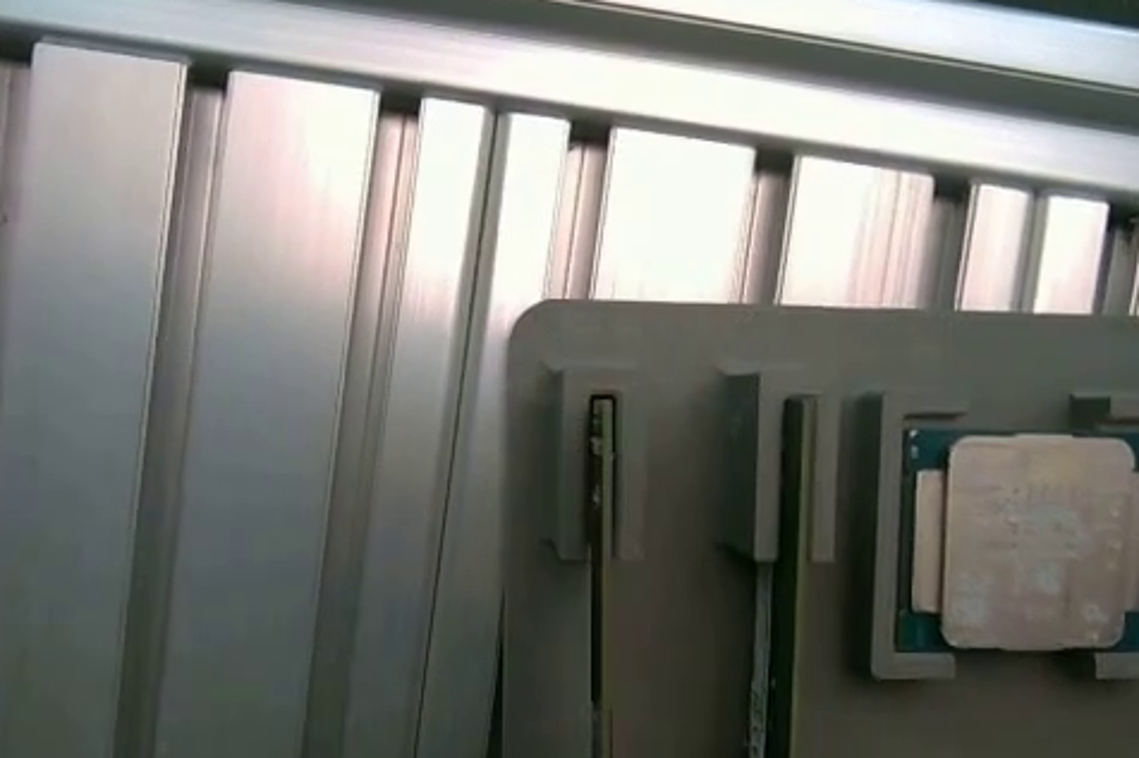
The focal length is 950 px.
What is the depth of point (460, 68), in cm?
19.7
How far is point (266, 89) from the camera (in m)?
0.195
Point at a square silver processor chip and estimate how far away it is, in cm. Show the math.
Position in the image: (1039, 505)
Endpoints: (1034, 648), (1043, 435)
Size in pixels = sqrt((1043 - 1034)**2 + (648 - 435)**2) = 213 px
Real size ~ 4.3 cm
Distance = focal length * real size / size in pixels = 950 * 4.3 / 213 = 19.2 cm
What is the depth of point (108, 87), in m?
0.193
